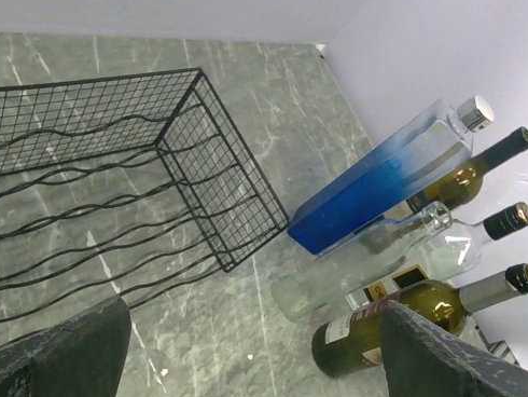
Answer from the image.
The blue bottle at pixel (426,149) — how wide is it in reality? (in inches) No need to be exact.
3in
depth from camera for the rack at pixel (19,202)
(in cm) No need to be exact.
49cm
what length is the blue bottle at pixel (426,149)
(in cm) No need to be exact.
31cm
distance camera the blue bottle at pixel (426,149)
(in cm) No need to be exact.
52cm
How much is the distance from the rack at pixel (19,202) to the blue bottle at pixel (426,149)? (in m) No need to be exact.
0.44m
